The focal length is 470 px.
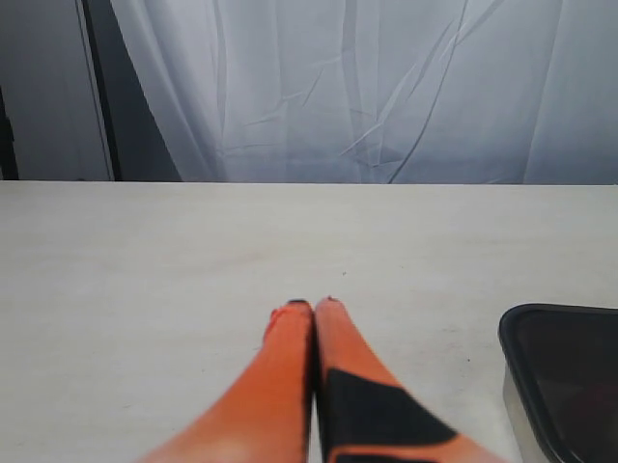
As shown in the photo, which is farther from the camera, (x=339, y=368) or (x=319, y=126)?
(x=319, y=126)

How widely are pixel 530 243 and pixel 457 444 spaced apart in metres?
0.56

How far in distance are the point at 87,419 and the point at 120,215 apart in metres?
0.31

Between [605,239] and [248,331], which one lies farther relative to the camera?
[605,239]

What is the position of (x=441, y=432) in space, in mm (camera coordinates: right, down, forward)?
(18, 31, 66)

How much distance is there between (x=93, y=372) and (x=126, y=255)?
0.17 m

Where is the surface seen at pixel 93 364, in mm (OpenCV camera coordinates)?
(-171, 123, 382)

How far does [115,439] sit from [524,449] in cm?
26.9

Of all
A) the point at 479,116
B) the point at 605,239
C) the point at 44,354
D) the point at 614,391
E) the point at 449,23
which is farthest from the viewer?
the point at 479,116

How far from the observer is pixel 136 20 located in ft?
2.29

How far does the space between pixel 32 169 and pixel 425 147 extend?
0.74 m

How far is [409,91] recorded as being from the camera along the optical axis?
2.432 feet

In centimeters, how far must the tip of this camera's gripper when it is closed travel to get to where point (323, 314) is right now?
1.5

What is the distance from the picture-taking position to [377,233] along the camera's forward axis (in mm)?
579

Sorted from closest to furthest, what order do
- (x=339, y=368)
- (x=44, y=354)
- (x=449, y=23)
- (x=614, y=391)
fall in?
(x=339, y=368) → (x=614, y=391) → (x=44, y=354) → (x=449, y=23)

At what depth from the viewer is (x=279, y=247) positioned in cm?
54.4

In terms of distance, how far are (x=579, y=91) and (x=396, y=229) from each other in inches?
15.85

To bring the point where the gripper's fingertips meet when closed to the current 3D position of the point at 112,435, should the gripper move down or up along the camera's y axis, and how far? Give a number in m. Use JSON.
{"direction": "down", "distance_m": 0.121}

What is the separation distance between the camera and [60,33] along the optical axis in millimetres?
809

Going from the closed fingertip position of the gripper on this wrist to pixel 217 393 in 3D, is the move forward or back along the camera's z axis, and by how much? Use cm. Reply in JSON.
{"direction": "forward", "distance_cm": 23.8}

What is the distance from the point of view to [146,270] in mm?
497

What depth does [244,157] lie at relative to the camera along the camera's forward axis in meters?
0.78

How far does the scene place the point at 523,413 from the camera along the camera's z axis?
1.003 feet

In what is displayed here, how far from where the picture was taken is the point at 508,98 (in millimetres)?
748

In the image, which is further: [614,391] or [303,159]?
[303,159]

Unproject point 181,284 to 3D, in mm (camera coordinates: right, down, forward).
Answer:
(-127, 75, 478)

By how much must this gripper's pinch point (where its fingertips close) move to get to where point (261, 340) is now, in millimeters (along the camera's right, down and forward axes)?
(-41, 81, 289)
